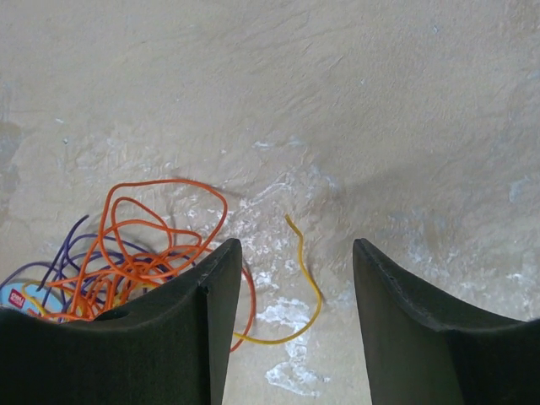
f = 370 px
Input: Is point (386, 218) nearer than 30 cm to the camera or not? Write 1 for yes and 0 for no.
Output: 1
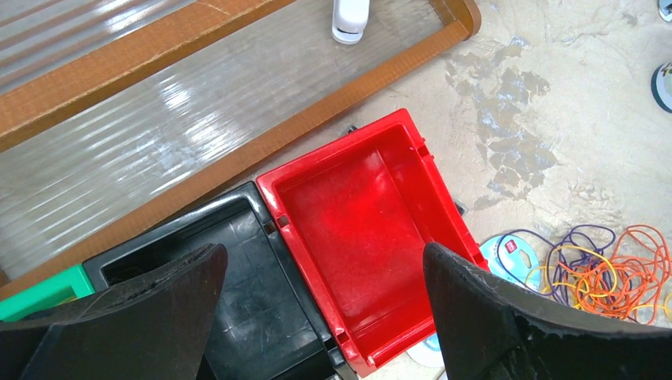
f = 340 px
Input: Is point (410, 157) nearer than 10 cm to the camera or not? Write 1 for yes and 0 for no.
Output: 0
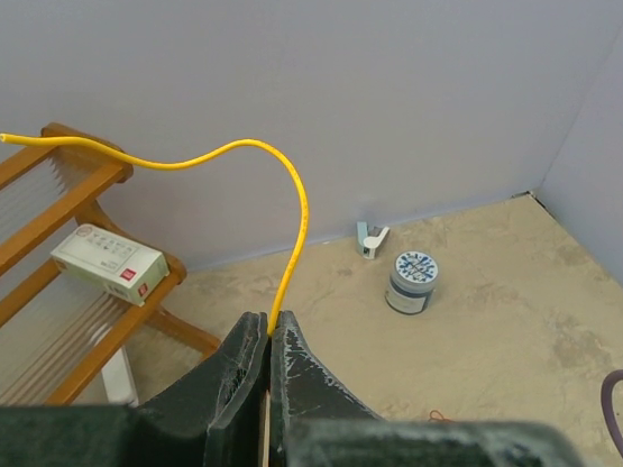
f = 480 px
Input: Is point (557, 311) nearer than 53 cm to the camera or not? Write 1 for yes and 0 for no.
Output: 0
